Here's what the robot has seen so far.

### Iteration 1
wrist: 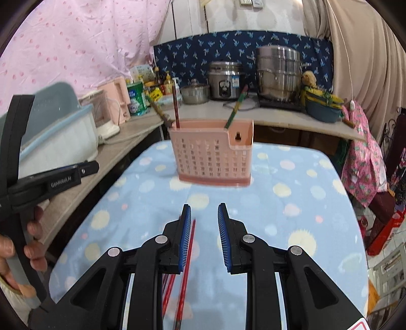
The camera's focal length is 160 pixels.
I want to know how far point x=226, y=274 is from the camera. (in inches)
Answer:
9
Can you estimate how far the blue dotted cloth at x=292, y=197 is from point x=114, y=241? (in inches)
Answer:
16
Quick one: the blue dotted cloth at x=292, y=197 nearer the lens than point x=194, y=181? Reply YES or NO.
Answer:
YES.

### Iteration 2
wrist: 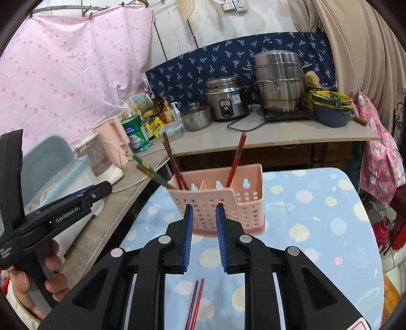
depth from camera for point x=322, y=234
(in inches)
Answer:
10
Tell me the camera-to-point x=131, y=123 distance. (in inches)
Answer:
31
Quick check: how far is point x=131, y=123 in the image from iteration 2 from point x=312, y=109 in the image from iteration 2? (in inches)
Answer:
40
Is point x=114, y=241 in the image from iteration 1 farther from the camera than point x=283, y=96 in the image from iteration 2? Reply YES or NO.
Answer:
NO.

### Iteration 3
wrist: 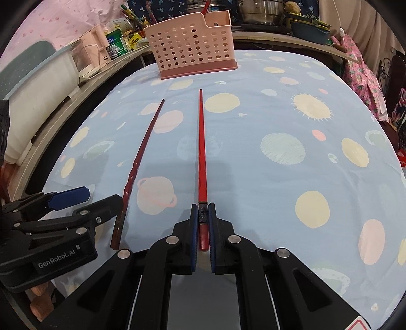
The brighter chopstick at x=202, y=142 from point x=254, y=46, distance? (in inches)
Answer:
28
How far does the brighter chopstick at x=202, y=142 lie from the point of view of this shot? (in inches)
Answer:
7
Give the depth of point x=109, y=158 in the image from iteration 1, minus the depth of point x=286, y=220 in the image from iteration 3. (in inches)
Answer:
13
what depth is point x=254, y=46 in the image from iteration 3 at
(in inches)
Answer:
21
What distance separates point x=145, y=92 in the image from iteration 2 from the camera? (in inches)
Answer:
45
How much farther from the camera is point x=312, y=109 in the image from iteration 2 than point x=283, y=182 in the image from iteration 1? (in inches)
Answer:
12
